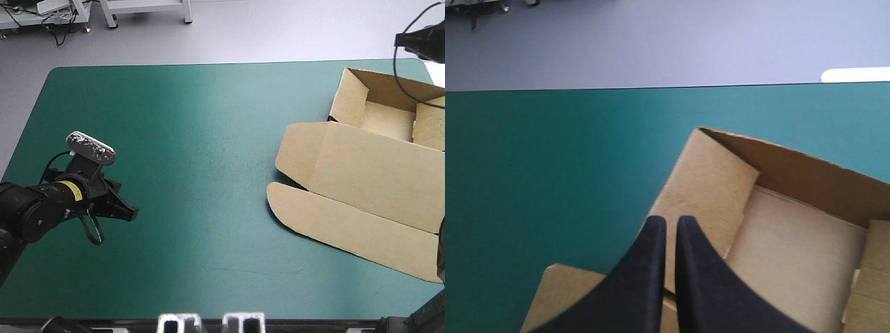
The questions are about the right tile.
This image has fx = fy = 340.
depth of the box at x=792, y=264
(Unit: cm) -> approx. 42.0 cm
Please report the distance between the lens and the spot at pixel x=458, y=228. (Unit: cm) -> approx. 52.5 cm
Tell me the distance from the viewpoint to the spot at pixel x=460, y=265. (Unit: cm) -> approx. 49.5 cm
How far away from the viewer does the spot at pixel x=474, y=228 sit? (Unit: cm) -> approx. 52.0 cm
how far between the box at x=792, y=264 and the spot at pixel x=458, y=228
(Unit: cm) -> approx. 48.0 cm
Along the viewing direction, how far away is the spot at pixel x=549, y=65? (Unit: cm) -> approx. 74.5 cm
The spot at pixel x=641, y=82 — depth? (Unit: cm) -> approx. 65.6 cm
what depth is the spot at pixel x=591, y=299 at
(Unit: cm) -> approx. 7.1 cm
